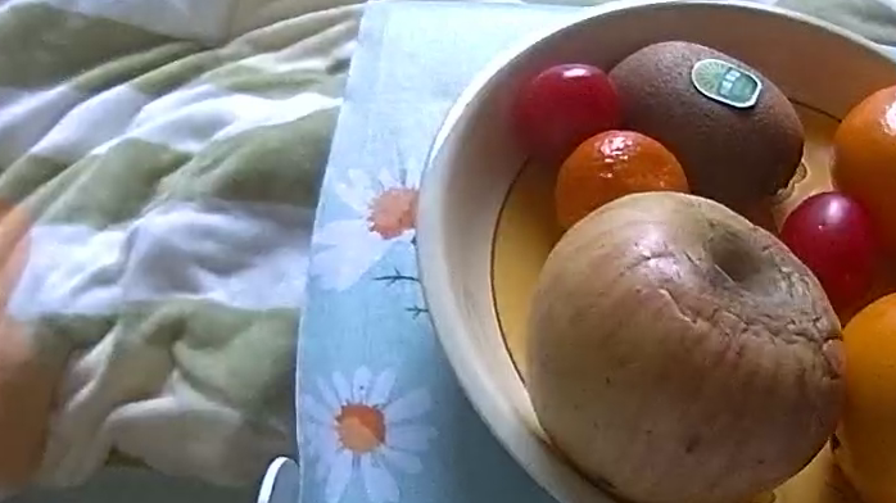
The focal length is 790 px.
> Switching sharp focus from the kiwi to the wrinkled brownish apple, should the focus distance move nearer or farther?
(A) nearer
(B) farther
A
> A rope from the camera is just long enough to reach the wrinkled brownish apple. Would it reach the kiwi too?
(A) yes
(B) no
B
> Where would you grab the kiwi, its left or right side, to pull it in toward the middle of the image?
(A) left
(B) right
A
